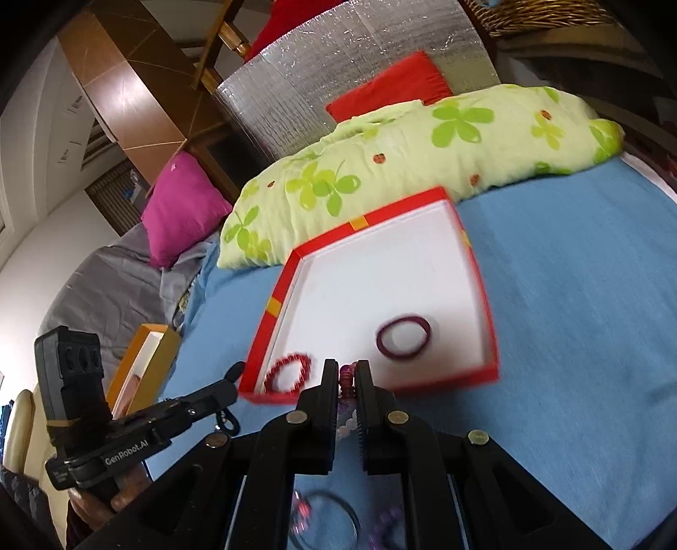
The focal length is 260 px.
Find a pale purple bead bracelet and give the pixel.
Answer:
(345, 422)

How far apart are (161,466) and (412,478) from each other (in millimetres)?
488

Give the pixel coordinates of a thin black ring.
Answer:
(339,507)

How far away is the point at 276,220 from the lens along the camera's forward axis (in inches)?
17.76

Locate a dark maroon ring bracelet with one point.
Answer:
(404,336)

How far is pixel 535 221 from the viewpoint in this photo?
0.763ft

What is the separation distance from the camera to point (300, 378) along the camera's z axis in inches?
10.27

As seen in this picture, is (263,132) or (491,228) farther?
(263,132)

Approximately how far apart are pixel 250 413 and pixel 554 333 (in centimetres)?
32.4

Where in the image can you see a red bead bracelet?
(290, 374)

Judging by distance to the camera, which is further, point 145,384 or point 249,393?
point 145,384

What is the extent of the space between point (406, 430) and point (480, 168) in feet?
1.12

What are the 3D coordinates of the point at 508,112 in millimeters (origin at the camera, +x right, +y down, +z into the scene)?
(231, -260, 238)

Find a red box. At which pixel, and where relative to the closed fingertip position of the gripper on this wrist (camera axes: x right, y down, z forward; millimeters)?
[487, 376], offset (100, 19, 28)

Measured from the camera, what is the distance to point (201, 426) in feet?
1.01

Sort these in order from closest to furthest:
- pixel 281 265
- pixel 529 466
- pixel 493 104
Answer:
1. pixel 529 466
2. pixel 493 104
3. pixel 281 265

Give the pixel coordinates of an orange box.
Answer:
(143,363)

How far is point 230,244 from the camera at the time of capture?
50.5 cm

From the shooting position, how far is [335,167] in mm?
391

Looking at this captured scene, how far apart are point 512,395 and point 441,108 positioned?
384mm

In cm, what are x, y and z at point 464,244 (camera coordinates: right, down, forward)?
(13.0, -5.7, 25.4)

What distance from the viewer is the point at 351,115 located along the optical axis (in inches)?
28.66

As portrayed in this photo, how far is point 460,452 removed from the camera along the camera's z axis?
61mm
